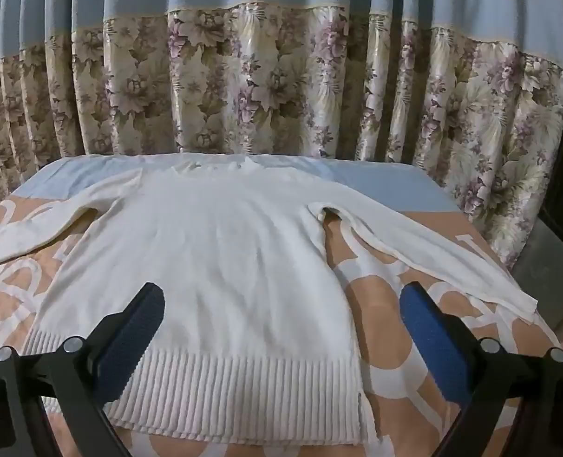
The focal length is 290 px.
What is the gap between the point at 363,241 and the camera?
0.42m

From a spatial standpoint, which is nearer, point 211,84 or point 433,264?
point 433,264

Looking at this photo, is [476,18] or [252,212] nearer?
[252,212]

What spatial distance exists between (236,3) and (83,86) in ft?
1.85

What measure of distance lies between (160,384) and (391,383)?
212 mm

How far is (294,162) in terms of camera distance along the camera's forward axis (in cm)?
64.7

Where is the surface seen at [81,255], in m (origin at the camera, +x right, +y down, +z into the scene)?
(-0.286, 0.045, 0.340)

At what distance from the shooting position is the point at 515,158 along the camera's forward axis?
63.0 centimetres

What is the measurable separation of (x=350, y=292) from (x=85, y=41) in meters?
1.02

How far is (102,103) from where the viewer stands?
0.78 m

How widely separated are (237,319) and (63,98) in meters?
0.95

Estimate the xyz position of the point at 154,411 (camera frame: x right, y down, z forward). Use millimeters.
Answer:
(-107, 160, 192)

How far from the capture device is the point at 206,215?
0.45 m

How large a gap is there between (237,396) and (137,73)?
0.89m

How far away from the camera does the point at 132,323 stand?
83 mm

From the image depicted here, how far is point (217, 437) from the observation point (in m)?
0.18

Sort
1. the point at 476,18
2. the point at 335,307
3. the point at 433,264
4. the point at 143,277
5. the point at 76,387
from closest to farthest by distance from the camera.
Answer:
1. the point at 76,387
2. the point at 335,307
3. the point at 143,277
4. the point at 433,264
5. the point at 476,18

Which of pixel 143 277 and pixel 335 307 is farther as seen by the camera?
pixel 143 277

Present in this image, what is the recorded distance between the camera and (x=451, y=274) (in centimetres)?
35.1

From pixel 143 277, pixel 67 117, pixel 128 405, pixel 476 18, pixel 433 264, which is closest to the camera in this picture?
pixel 128 405

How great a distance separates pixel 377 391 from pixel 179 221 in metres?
0.36

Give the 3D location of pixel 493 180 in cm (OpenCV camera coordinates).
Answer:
(63.0, -12.8, 67.3)

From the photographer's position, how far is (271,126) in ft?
2.65
